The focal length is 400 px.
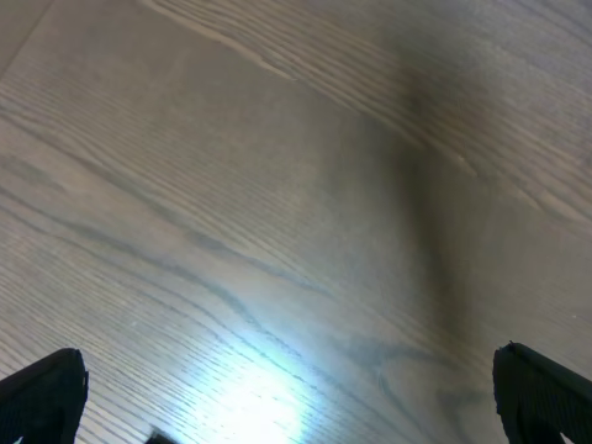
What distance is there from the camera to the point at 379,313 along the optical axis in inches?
15.92

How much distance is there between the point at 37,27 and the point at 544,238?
0.608 meters

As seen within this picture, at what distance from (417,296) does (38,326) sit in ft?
1.286

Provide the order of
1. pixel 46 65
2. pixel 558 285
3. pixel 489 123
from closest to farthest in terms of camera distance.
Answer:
pixel 558 285 < pixel 489 123 < pixel 46 65

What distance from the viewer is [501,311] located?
0.400 m

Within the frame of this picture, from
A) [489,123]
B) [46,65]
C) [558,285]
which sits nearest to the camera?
[558,285]

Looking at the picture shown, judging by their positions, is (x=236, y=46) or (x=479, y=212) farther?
(x=236, y=46)

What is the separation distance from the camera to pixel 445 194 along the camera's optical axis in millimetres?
418

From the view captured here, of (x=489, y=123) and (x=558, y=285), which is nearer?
(x=558, y=285)

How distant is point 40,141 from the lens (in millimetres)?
443

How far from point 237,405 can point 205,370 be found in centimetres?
4.7

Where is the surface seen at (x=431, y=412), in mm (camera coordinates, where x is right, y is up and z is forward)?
(133, -188, 389)

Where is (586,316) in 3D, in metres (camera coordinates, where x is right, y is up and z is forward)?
(0.294, -0.095, 0.395)

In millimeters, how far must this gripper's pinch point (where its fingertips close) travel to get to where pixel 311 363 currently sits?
324

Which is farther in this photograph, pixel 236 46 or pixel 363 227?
pixel 236 46

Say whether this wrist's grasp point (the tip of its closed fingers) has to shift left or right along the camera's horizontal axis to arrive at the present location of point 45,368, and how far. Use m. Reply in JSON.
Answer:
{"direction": "left", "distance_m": 0.052}

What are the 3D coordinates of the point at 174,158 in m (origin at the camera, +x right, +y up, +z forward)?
(-0.131, 0.069, 0.436)

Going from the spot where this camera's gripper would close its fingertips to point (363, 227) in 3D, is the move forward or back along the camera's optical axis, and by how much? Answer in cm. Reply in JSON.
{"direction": "forward", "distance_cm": 32.2}

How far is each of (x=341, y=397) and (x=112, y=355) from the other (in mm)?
235

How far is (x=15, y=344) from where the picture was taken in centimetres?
41.5

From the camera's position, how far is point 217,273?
1.365 feet

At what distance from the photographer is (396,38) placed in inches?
17.54

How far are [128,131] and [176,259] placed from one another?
152 millimetres

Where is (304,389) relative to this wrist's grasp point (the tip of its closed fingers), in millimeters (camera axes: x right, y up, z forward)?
(7, -132, 302)

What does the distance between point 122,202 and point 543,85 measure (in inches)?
18.66

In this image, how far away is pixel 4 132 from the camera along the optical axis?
17.56 inches

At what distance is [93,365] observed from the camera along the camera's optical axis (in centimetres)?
40.9
